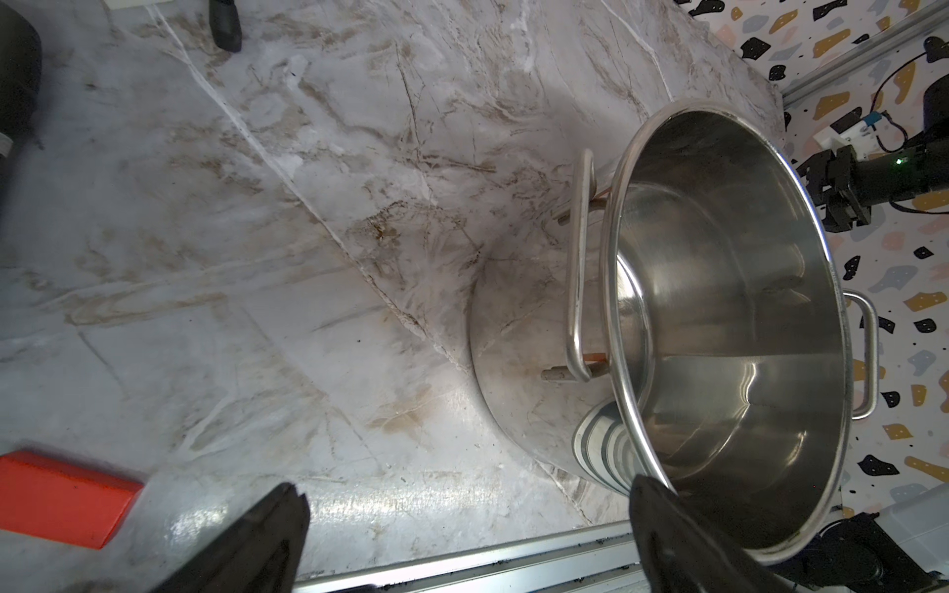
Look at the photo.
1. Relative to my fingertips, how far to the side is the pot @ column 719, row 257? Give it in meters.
Right 0.231 m.
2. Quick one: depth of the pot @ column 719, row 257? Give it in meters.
0.305 m.
